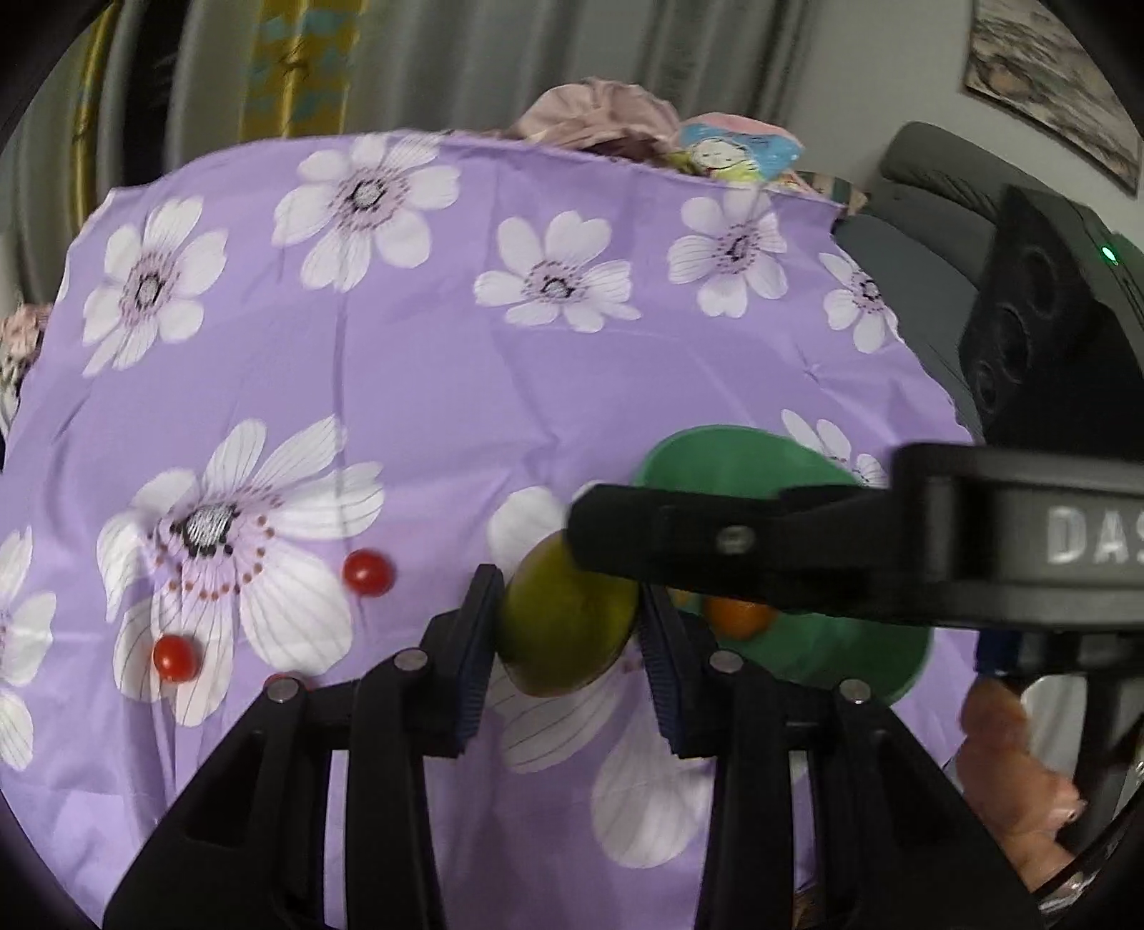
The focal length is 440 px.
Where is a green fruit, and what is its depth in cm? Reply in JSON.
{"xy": [565, 644], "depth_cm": 9.7}
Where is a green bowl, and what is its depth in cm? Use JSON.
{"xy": [716, 458], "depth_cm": 28.5}
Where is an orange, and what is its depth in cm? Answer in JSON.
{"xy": [741, 619], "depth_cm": 22.3}
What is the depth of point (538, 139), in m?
0.494
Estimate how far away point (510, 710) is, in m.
0.192
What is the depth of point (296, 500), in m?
0.224
